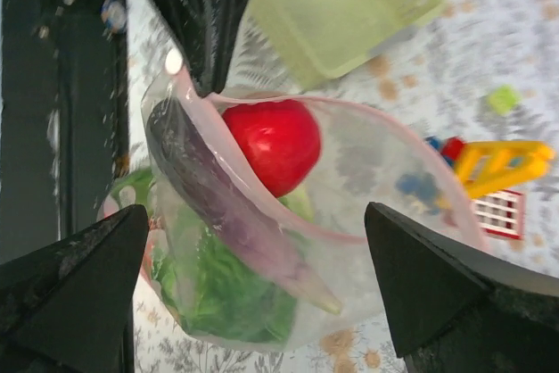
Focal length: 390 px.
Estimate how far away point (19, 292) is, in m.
0.070
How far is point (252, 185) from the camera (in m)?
0.208
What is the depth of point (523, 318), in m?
0.060
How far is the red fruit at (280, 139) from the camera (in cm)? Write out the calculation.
True size ≈ 5.4 cm
Edge pixels: (259, 102), (303, 178)
Apparent size = √((303 − 259)² + (178 − 102)²) = 88 px
Depth = focal length × true size / apparent size = 390 × 5.4 / 88 = 23.9 cm
